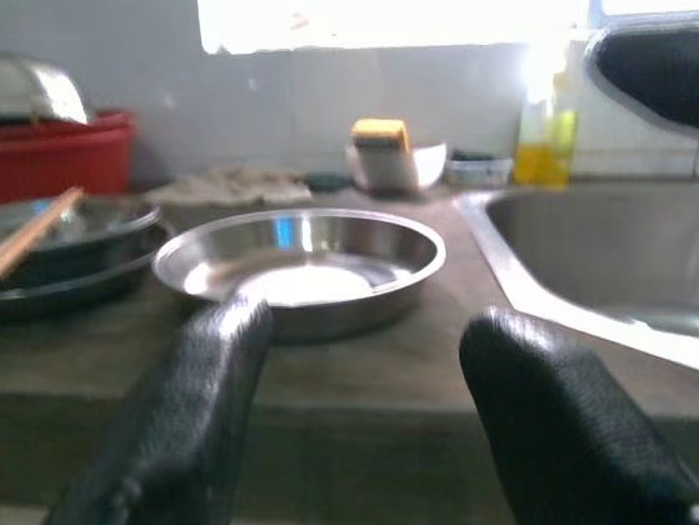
In terms of distance from the camera, by what margin does the spot at (492, 239) exceed the spot at (374, 418)?
[A] 886 millimetres [B] 121 millimetres [C] 235 millimetres [D] 456 millimetres
[C] 235 millimetres
Compare the depth of the spot at (437, 184) and the spot at (248, 289); which is closer to the camera?
[A] the spot at (248, 289) [B] the spot at (437, 184)
[A] the spot at (248, 289)
Distance of the spot at (380, 198) from the lens?
[A] 329 millimetres [B] 639 millimetres
[B] 639 millimetres
Please report the distance between the lens and the spot at (330, 310).
[A] 114 millimetres [B] 173 millimetres [C] 264 millimetres
[C] 264 millimetres
please estimate depth for the spot at (159, 163)
[A] 1346 millimetres [B] 467 millimetres [C] 793 millimetres
[C] 793 millimetres
How far is the spot at (330, 310) away from the spot at (159, 163)?
[A] 629 millimetres [B] 288 millimetres [C] 195 millimetres [D] 426 millimetres
[A] 629 millimetres
Straight-line distance, the spot at (492, 239) to the spot at (437, 184)?
[A] 1142 millimetres [B] 255 millimetres [C] 539 millimetres
[B] 255 millimetres
What's the 3D distance the spot at (380, 198) to the spot at (248, 289)?
[A] 321 millimetres [B] 208 millimetres [C] 135 millimetres
[A] 321 millimetres
